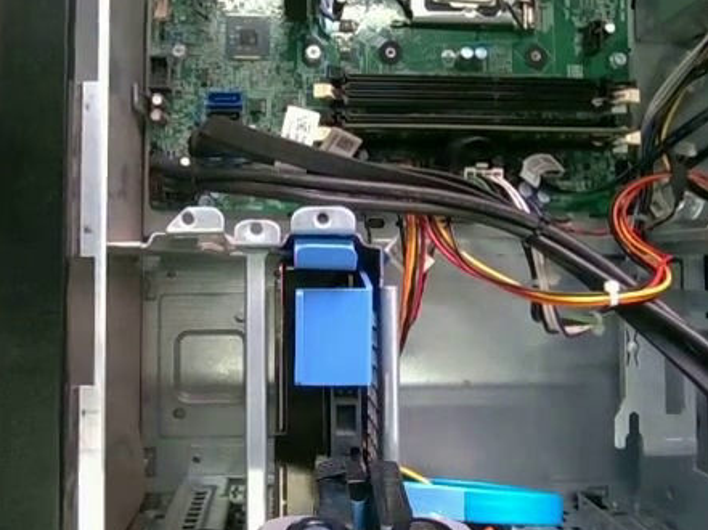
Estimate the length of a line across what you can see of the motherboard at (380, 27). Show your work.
True size ≈ 24.5 cm
Edges: (150, 27), (626, 27)
Size in pixels = 626 - 150 = 476 px
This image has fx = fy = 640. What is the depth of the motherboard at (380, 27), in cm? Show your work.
Depth = focal length × true size / size in pixels = 640 × 24.5 / 476 = 32.9 cm
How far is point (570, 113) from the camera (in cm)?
32.1
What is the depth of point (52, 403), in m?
0.15
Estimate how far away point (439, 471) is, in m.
0.33
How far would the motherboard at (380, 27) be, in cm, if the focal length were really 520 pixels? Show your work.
Depth = focal length × true size / size in pixels = 520 × 24.5 / 476 = 26.8 cm
